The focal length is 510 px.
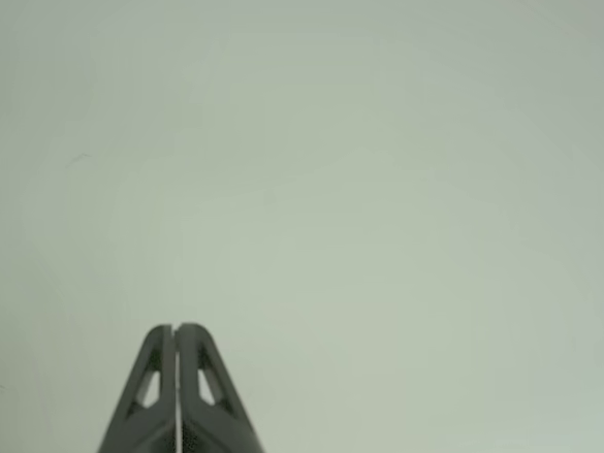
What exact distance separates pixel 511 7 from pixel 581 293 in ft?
1.337

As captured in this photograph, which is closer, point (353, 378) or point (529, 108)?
point (529, 108)

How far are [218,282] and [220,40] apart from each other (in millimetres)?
304

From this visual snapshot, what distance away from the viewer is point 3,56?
52.6cm

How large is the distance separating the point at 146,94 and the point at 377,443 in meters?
0.677

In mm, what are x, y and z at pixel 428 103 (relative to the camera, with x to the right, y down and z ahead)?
(139, -138, 659)

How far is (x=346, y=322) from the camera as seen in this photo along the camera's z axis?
0.764m

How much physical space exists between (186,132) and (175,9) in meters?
0.130

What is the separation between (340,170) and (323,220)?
67 millimetres

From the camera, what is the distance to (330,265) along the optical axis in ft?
2.362

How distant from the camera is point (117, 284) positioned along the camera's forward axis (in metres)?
0.663

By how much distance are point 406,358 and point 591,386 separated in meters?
0.306

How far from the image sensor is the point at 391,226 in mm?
713

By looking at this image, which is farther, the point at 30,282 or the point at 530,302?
the point at 530,302

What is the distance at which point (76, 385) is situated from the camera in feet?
2.348

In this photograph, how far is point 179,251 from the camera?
663mm

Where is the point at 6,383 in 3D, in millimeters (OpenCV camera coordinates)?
(-457, 243, 689)

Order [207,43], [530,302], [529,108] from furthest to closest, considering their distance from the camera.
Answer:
[530,302], [529,108], [207,43]

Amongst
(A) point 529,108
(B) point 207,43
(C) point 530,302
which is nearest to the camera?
(B) point 207,43

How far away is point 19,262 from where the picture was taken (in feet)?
2.028

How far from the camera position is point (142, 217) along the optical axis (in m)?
0.634

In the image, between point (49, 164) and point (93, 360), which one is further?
point (93, 360)

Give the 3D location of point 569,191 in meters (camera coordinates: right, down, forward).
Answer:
(0.326, -0.039, 0.739)
